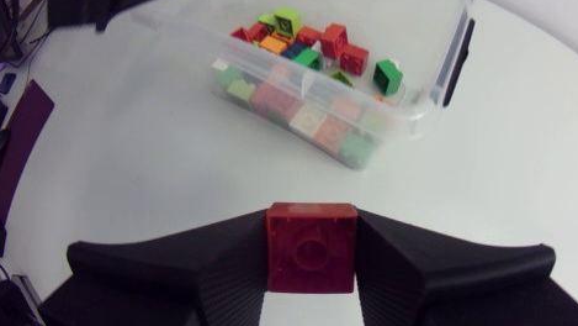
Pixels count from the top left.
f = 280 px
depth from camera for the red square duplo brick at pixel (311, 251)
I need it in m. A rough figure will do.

Roughly 0.09 m.

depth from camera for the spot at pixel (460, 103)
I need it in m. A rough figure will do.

Roughly 0.31 m.

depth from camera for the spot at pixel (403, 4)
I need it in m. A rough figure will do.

Roughly 0.38 m.

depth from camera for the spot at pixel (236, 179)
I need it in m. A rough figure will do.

Roughly 0.32 m.

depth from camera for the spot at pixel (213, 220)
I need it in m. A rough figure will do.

Roughly 0.31 m.

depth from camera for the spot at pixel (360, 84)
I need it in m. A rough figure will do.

Roughly 0.34 m.

